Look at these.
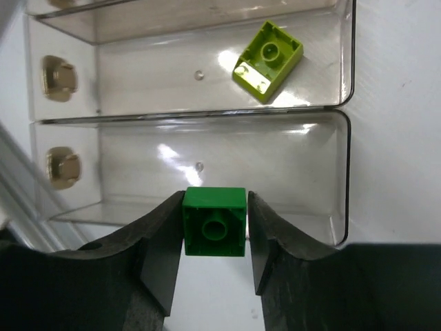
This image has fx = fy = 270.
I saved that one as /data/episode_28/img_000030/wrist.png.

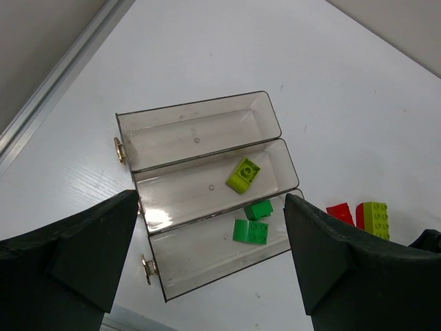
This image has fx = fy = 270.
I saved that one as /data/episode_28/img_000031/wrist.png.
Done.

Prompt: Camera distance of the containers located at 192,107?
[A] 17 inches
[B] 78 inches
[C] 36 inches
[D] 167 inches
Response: A

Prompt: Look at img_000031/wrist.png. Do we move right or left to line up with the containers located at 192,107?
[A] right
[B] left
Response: B

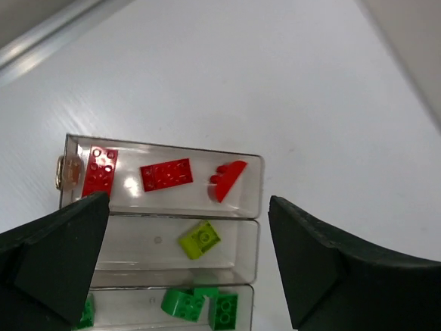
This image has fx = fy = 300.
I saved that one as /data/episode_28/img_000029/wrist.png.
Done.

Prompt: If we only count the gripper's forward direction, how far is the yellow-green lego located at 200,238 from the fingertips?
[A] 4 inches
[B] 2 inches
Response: A

